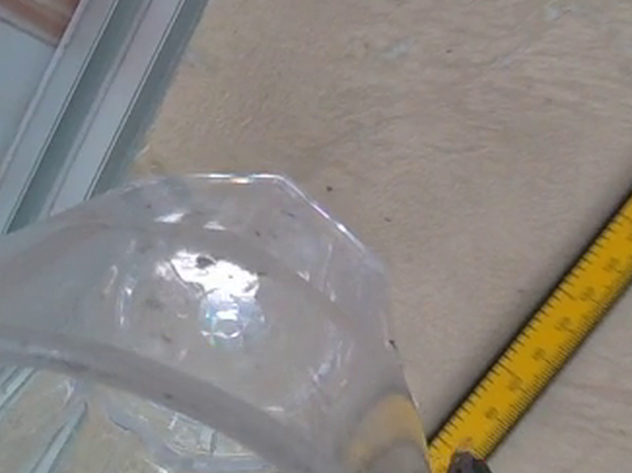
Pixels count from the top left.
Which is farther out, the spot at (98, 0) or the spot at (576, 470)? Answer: The spot at (98, 0).
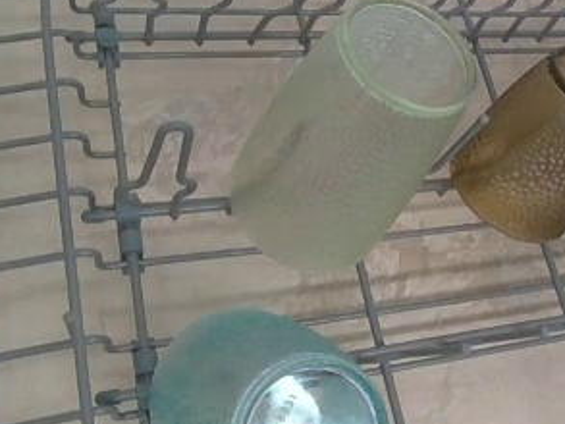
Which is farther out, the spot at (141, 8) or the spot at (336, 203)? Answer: The spot at (141, 8).
